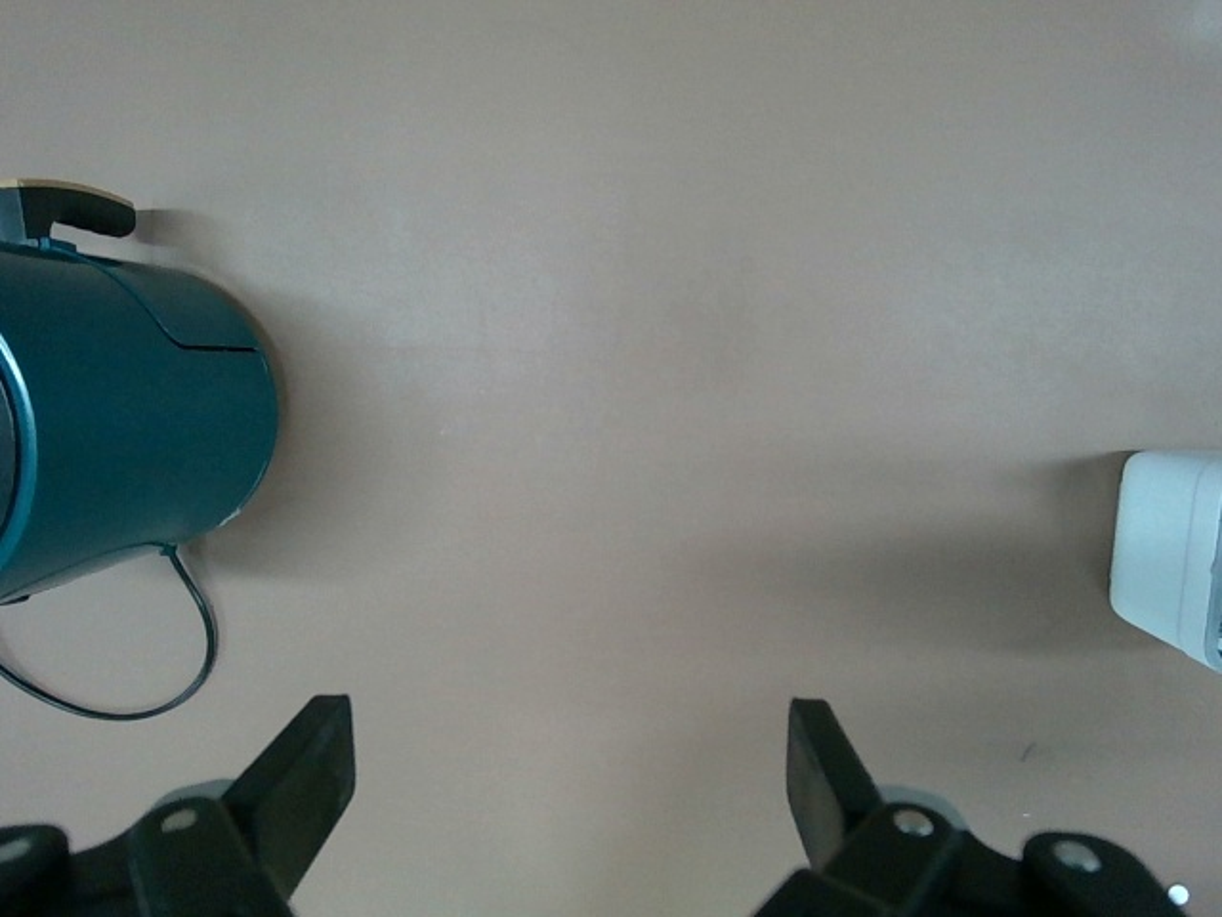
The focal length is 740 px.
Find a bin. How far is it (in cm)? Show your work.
Location: (1169, 575)
Endpoints: (1165, 451), (1165, 642)
Size in pixels = 642 − 451 = 191 px
Real size ≈ 14.2 cm
Depth = focal length × real size / size in pixels = 740 × 14.2 / 191 = 55.0 cm
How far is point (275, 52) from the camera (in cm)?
58.9
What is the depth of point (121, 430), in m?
0.435
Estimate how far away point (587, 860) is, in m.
0.660
